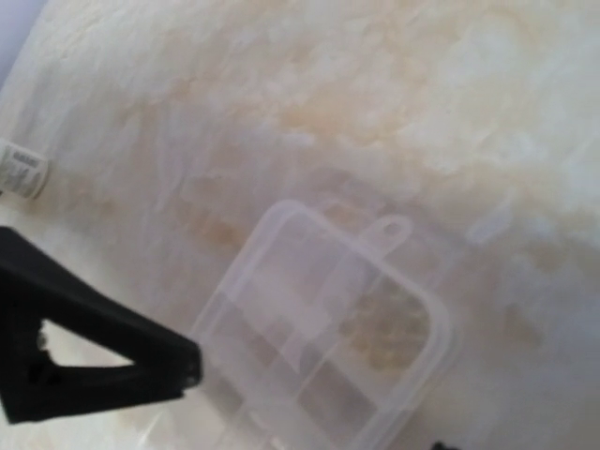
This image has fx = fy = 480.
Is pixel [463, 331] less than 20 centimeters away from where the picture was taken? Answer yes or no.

Yes

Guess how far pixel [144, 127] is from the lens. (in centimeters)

24.7

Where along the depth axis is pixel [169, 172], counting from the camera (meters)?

0.218

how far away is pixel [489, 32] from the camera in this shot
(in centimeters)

13.6

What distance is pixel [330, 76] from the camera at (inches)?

6.8

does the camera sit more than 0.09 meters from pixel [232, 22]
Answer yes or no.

Yes

